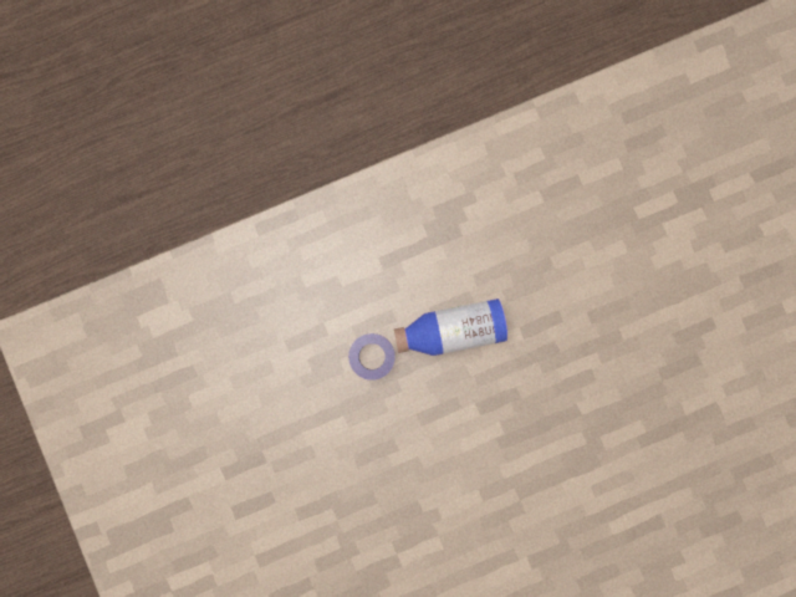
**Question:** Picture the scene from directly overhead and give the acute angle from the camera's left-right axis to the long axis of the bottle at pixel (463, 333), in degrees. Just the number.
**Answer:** 11

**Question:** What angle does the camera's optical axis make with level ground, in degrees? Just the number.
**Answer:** 87

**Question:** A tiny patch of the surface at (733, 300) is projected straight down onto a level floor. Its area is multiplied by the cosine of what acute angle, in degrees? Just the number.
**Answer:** 0

